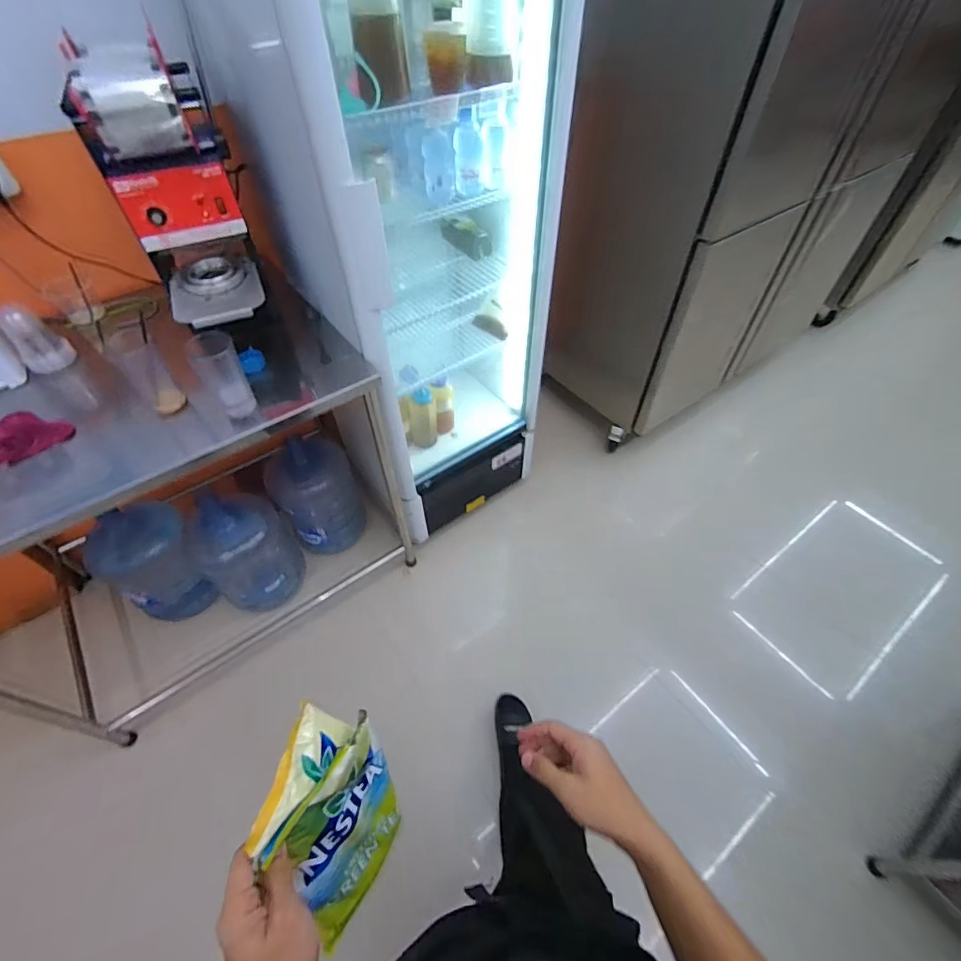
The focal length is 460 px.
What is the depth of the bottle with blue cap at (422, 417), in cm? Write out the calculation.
Endpoints: (421, 387), (423, 449)
Real size: about 19.4 cm
Size in the image = sqrt((423 - 421)^2 + (449 - 387)^2) = 62 px
Depth = focal length * real size / size in the image = 460 * 19.4 / 62 = 143.9 cm
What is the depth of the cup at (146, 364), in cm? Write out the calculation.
Endpoints: (120, 323), (167, 416)
Real size: about 20.2 cm
Size in the image = sqrt((167 - 120)^2 + (416 - 323)^2) = 104 px
Depth = focal length * real size / size in the image = 460 * 20.2 / 104 = 89.3 cm
